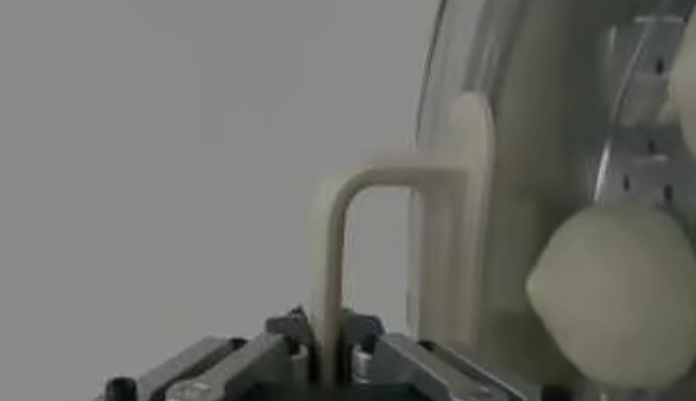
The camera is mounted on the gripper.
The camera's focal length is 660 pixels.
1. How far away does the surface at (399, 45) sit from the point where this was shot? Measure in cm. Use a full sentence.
The surface at (399, 45) appears at a camera distance of 52.7 cm.
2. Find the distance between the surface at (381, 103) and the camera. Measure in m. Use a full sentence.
Relative to the camera, the surface at (381, 103) sits at a depth of 0.534 m.
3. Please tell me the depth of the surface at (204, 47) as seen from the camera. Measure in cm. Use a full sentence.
Looking through the camera, the surface at (204, 47) is about 49.7 cm away.
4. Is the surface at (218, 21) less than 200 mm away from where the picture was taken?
No.
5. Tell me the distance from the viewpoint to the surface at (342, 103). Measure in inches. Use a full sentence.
Looking through the camera, the surface at (342, 103) is about 20.8 in away.
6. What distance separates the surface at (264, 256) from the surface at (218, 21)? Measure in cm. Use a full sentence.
A straight line from the surface at (264, 256) to the surface at (218, 21) would be 19.1 cm long.
